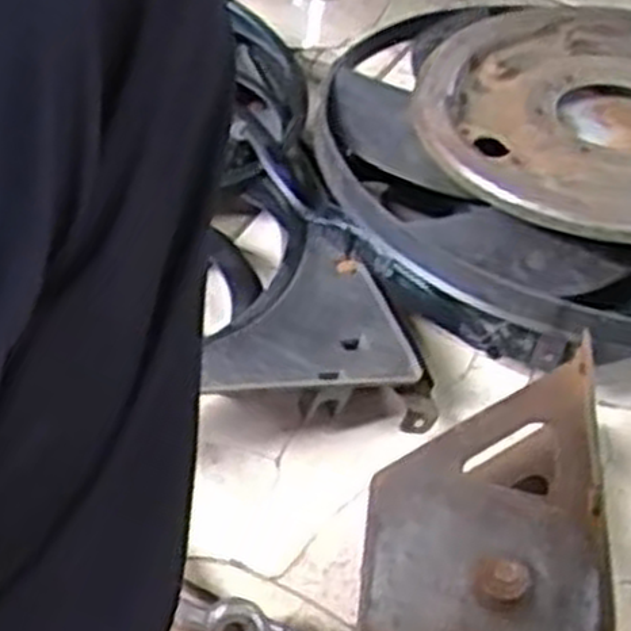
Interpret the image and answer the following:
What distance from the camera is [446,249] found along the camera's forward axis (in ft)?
2.25

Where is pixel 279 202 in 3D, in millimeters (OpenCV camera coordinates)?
(-26, -83, 800)

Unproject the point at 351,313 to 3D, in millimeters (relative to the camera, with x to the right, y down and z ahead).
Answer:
(25, -1, 733)

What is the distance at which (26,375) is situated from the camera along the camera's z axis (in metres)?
0.30

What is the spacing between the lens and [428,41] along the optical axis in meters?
0.90

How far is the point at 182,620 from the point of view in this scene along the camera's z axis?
59.3 cm

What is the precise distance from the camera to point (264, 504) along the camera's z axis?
0.69 metres

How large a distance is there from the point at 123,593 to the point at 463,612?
22.4 centimetres

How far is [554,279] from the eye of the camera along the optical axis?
683 mm

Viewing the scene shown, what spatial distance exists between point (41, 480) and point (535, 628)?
0.31 meters

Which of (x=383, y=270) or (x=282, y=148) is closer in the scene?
(x=383, y=270)

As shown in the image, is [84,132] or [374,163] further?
[374,163]

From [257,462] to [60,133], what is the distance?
44.8 cm

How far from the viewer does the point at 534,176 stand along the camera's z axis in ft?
2.29

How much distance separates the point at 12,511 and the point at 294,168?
1.840ft

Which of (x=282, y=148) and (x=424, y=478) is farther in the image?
(x=282, y=148)

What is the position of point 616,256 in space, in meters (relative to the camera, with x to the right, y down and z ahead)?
(0.195, -0.038, 0.693)

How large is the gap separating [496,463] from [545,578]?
10.5 centimetres

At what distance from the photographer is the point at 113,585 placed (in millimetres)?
393

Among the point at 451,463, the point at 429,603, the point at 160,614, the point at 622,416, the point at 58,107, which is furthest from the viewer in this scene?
the point at 622,416

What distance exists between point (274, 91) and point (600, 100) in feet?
0.85

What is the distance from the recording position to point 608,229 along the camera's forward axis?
0.66 meters

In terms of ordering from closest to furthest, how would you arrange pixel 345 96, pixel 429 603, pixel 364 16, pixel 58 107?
1. pixel 58 107
2. pixel 429 603
3. pixel 345 96
4. pixel 364 16
